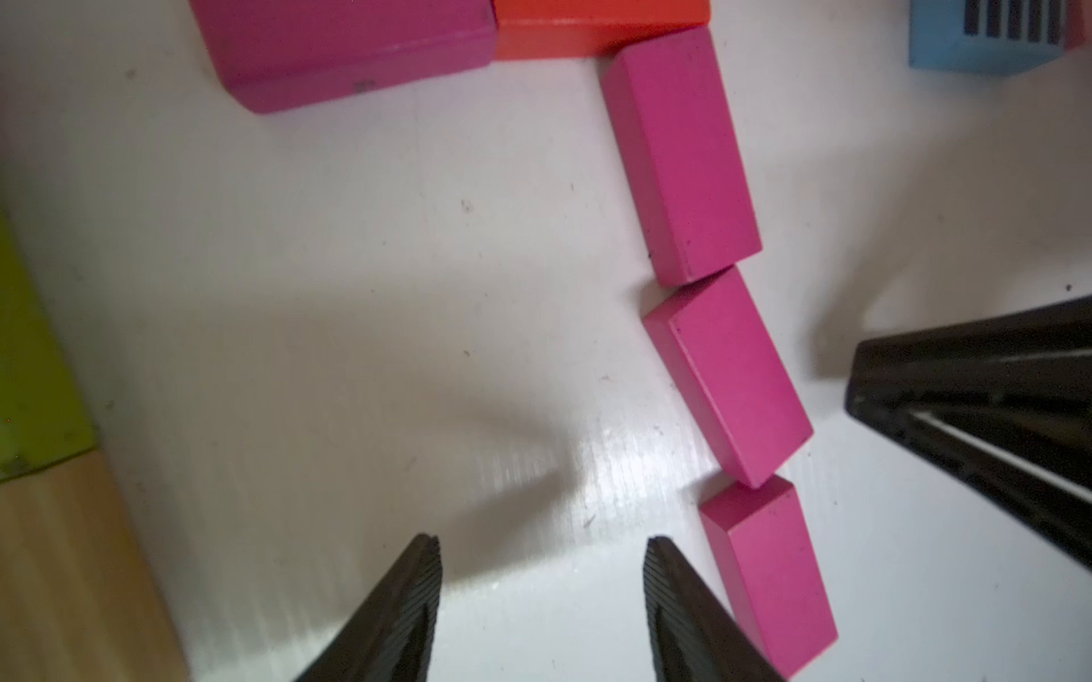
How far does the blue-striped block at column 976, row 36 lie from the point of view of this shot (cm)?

Roughly 12.6 centimetres

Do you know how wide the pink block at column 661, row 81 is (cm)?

Roughly 3.1 centimetres

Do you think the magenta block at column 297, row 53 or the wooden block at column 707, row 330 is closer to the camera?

The magenta block

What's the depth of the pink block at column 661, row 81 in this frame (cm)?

Roughly 10.1 centimetres

